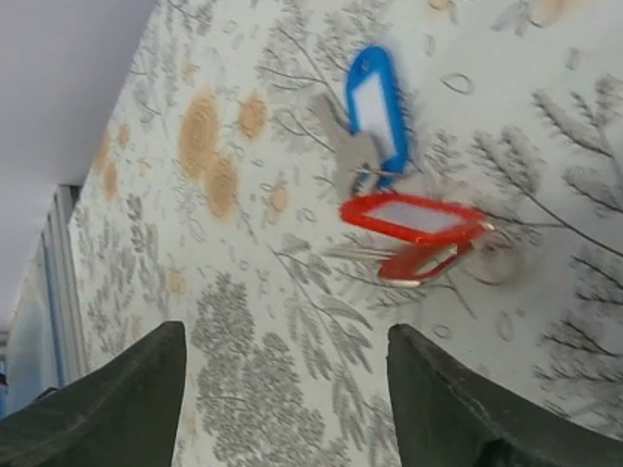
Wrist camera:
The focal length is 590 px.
Is it the case that the spot at pixel (466, 275) is closer to the camera than the spot at pixel (221, 445)?
Yes
Is it the case that the spot at pixel (211, 26) is closer to the camera than the spot at pixel (405, 194)?
No
Is it the case that the spot at pixel (528, 448) is closer to the camera than the spot at pixel (14, 303)?
Yes
How far does the camera sit from the spot at pixel (407, 118)? In centimetres, please. Tell me briefly.
The estimated depth of the spot at pixel (407, 118) from the camera is 18 centimeters.
